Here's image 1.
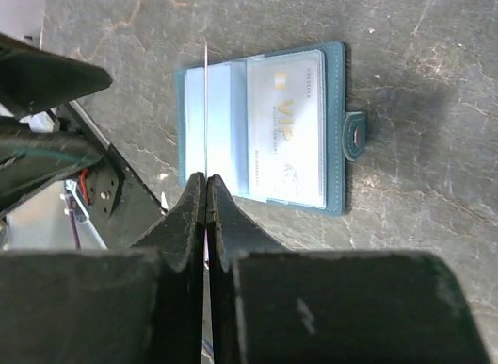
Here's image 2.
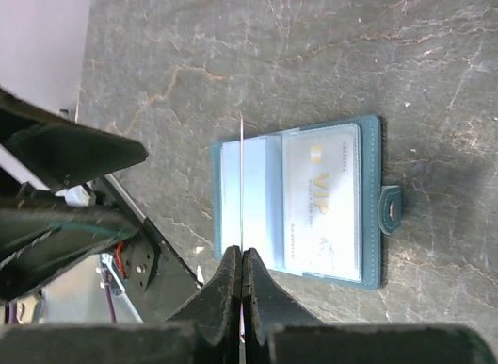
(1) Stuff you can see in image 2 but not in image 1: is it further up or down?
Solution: up
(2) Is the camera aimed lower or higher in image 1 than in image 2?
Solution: lower
